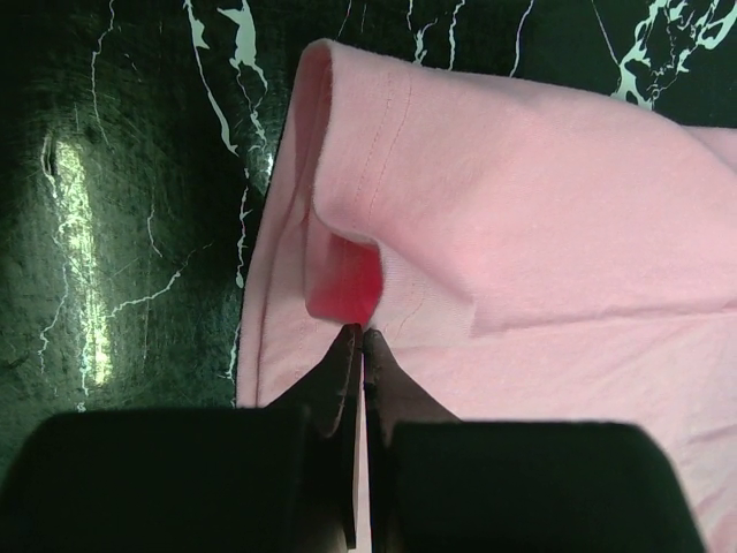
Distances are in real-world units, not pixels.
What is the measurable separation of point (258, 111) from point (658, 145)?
0.165 m

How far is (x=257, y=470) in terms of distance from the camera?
3.1 cm

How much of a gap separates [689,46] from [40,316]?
265 mm

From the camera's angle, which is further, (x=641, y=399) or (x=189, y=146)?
(x=641, y=399)

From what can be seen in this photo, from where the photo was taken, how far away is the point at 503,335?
21.7cm

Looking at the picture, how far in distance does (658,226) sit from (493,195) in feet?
0.341

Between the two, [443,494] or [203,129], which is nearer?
[443,494]

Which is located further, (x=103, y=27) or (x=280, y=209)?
(x=280, y=209)

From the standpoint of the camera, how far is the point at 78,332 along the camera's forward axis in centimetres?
14.6

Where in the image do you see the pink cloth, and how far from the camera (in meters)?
(518, 207), 0.183 meters

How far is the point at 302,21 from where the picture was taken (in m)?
0.132

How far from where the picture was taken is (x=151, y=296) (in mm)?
149

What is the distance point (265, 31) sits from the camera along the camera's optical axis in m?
0.130

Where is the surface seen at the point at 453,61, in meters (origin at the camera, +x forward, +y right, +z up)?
(0.153, 0.028, 0.075)

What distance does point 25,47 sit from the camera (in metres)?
0.113

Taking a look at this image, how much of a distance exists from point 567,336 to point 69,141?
0.227 meters

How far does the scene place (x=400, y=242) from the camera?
171 millimetres

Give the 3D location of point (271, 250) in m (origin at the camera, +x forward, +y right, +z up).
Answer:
(0.157, -0.035, 0.011)
